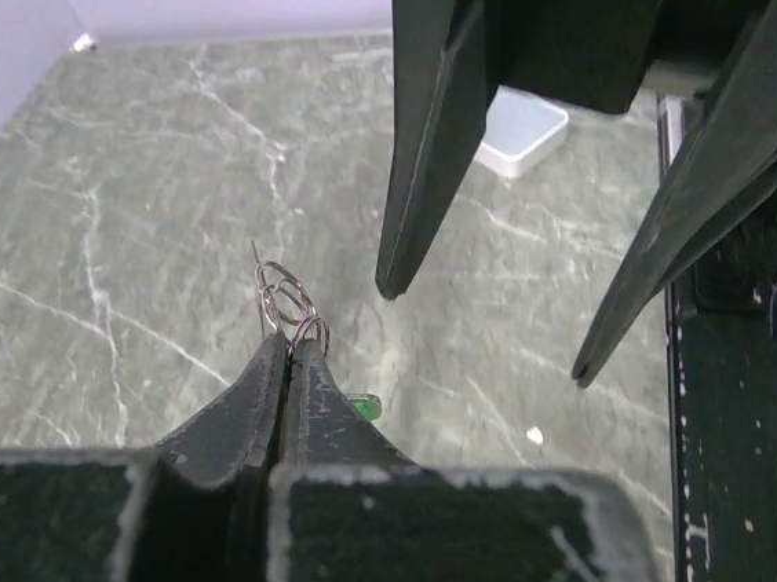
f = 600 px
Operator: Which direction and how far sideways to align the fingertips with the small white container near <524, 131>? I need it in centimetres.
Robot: right: 16.8
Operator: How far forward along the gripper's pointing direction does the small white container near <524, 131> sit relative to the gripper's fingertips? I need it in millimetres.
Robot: 314
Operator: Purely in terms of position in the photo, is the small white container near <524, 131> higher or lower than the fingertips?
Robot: higher
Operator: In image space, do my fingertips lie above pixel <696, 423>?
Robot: yes
